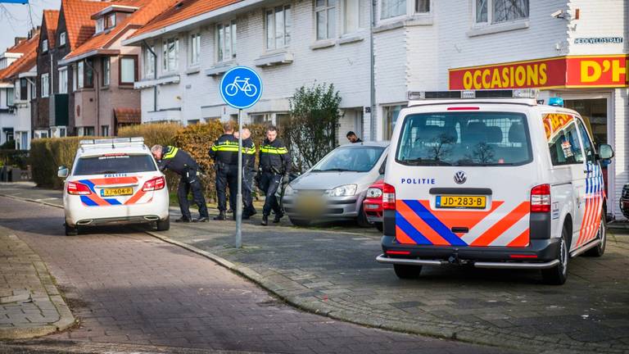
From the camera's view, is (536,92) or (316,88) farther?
(316,88)

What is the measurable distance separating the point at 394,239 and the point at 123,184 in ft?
23.7

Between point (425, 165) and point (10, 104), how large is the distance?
221ft

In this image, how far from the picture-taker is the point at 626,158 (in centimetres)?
1672

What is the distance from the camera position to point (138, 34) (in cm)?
3728

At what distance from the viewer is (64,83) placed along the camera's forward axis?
52562mm

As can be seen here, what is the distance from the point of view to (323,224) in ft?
55.5

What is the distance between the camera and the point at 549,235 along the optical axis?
8.99m

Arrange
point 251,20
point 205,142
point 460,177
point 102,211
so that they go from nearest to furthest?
point 460,177 → point 102,211 → point 205,142 → point 251,20

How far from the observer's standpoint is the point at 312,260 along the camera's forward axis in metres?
11.7

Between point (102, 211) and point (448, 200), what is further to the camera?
point (102, 211)

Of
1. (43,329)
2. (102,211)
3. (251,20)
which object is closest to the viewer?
(43,329)

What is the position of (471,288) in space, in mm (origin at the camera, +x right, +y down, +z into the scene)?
(1665, 1178, 9602)

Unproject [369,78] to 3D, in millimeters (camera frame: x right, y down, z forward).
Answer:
(1365, -2437, 22328)

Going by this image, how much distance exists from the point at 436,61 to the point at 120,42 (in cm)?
2660

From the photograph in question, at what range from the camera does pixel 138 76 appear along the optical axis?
4569 centimetres

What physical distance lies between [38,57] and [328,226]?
45.9m

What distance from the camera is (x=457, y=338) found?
7.33m

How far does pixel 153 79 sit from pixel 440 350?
32.3 metres

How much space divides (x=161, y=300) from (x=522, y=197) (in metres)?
3.81

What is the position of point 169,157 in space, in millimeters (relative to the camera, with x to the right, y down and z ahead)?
(-2766, -366, 17203)

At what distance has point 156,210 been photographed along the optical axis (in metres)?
15.7

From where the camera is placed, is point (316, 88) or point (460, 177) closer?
point (460, 177)
